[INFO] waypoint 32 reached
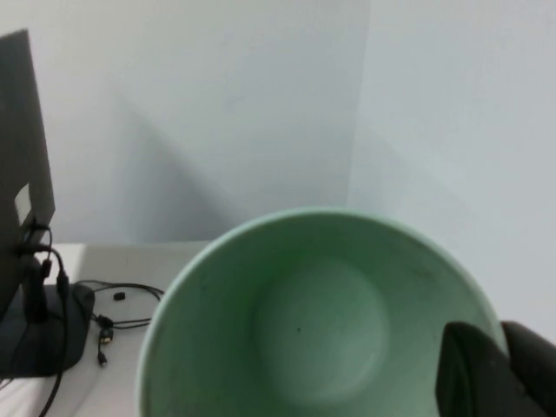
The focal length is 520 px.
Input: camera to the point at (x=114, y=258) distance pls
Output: Somewhere near 92.1 cm.
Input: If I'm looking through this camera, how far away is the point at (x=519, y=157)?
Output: About 52.5 cm.
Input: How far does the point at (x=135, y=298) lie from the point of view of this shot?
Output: It's 81.5 cm away.
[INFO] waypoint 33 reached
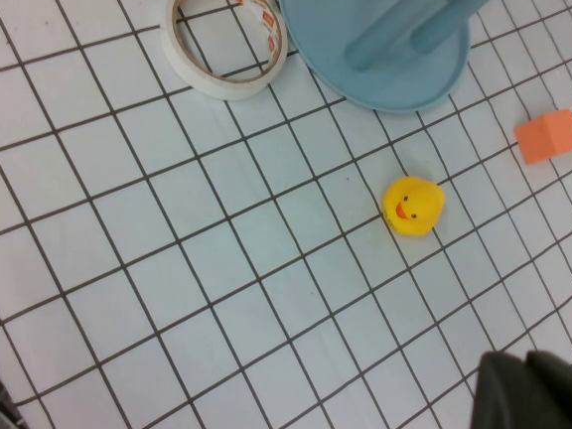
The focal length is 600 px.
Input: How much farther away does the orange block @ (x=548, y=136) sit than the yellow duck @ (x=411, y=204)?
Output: By about 8.6 cm.
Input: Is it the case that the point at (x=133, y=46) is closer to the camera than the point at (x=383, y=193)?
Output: yes
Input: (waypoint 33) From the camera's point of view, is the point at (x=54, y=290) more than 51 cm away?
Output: no
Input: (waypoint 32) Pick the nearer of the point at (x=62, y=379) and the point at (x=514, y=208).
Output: Closer: the point at (x=514, y=208)
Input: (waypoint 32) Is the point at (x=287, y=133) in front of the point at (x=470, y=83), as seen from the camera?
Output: no
